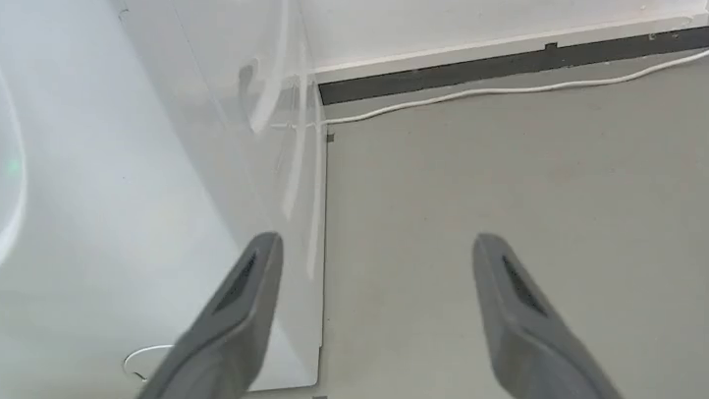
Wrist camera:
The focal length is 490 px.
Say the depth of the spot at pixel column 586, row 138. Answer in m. 0.706 m
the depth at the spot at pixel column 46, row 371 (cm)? 44.8 cm
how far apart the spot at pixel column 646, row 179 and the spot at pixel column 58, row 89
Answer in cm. 67.1 cm
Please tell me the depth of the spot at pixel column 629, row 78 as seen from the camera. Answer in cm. 77.8 cm
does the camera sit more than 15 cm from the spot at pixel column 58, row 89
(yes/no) yes
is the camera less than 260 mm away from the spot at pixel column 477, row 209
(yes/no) no
